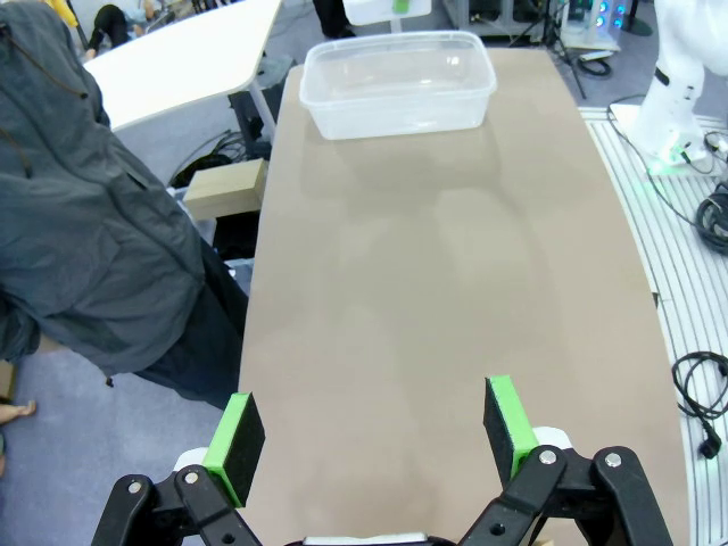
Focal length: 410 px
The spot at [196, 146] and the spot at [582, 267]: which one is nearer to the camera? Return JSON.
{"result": "spot at [582, 267]"}
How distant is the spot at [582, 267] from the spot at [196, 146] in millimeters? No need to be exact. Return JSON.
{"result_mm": 2258}
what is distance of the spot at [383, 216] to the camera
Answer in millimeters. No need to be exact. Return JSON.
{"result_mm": 628}
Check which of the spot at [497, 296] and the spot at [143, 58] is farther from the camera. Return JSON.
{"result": "spot at [143, 58]"}
